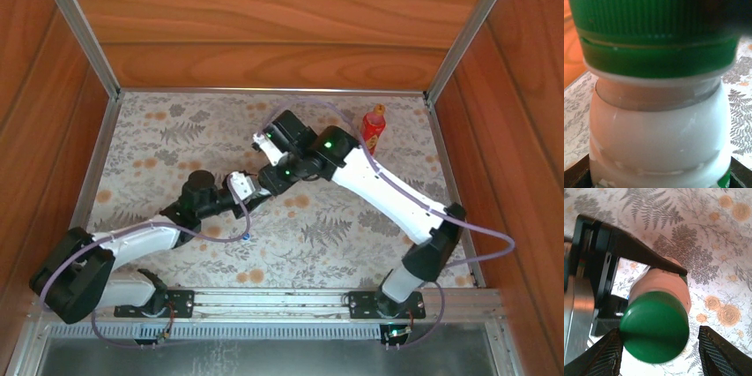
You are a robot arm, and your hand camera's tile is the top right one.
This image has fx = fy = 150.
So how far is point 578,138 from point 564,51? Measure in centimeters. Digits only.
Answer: 37.3
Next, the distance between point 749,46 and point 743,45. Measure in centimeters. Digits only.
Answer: 1.9
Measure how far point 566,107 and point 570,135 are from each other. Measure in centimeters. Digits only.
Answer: 12.2
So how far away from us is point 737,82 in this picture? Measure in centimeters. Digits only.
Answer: 36.0
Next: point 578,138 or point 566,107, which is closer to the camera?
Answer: point 578,138
